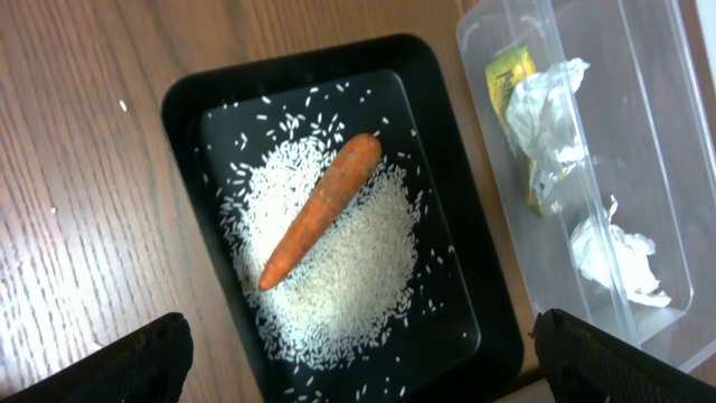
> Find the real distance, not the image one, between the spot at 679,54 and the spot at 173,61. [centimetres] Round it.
36 centimetres
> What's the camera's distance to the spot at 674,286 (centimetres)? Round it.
31 centimetres
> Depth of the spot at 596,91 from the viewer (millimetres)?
336 millimetres
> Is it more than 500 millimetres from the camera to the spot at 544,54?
No
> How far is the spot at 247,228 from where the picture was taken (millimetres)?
250 millimetres
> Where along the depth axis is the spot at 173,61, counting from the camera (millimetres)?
241 millimetres
